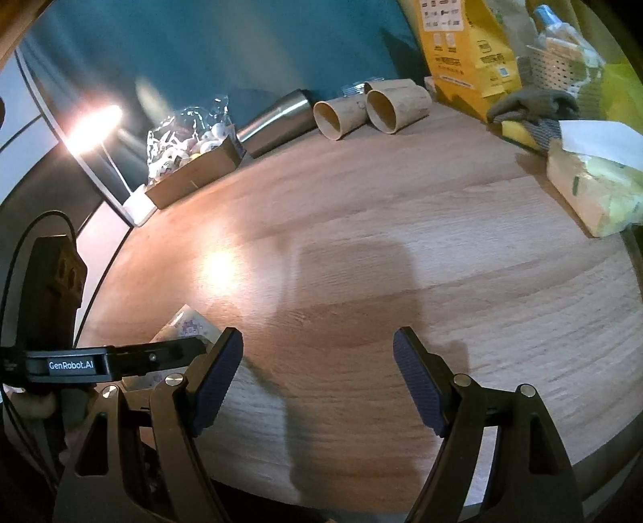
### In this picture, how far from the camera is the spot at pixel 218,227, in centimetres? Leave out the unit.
33.7

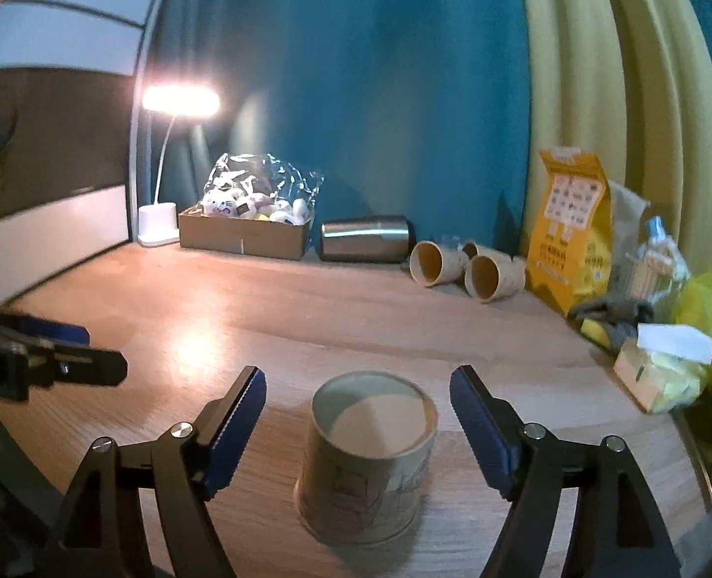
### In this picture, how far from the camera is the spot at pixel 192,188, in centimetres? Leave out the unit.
58.2

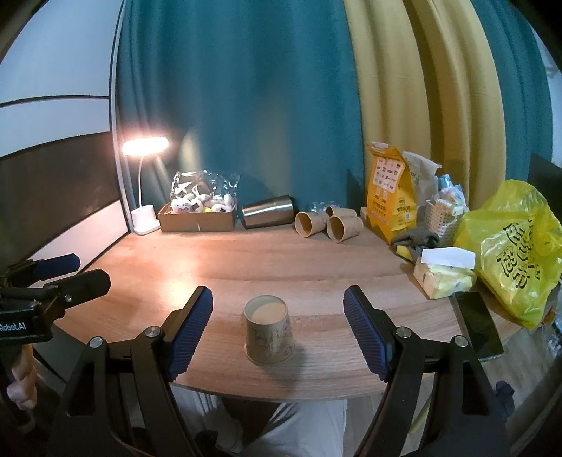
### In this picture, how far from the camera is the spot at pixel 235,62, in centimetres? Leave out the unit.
52.4

